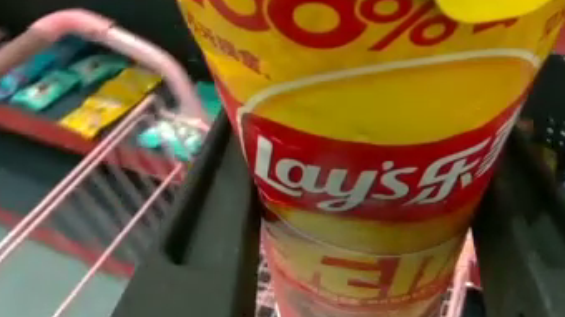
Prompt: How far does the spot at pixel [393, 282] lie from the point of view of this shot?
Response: The spot at pixel [393, 282] sits about 10.2 centimeters away.

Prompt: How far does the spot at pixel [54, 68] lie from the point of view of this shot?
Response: The spot at pixel [54, 68] sits about 132.3 centimeters away.

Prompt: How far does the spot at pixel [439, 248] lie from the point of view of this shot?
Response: The spot at pixel [439, 248] sits about 9.6 centimeters away.

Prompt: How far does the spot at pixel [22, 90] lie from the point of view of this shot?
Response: The spot at pixel [22, 90] sits about 127.7 centimeters away.

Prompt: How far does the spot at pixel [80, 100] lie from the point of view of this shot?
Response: The spot at pixel [80, 100] sits about 121.9 centimeters away.

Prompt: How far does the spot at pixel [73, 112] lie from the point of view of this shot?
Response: The spot at pixel [73, 112] sits about 119.4 centimeters away.

